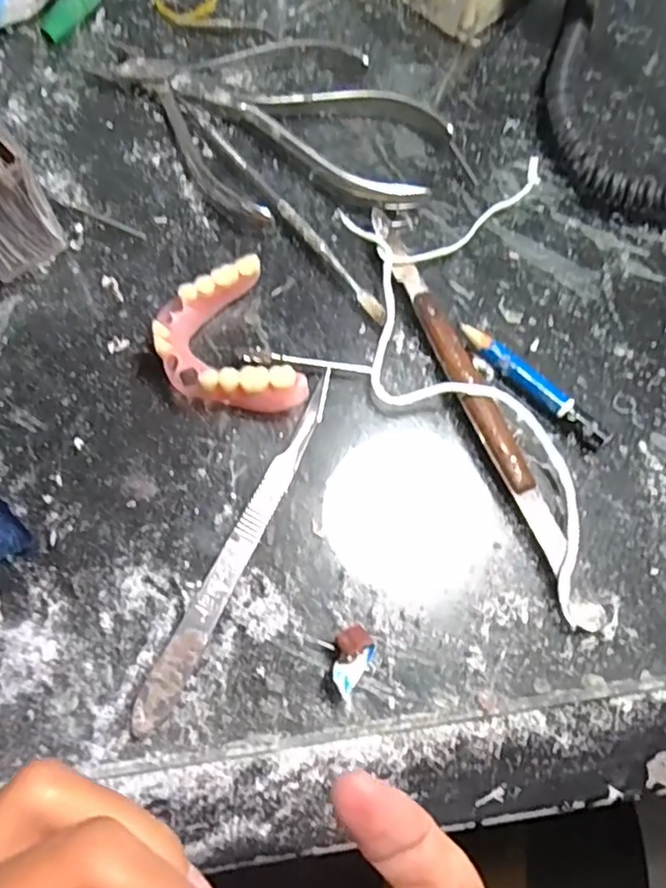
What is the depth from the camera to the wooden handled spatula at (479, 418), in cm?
23.1
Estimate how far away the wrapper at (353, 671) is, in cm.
20.0
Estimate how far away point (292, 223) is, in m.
0.256
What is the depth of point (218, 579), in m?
0.214
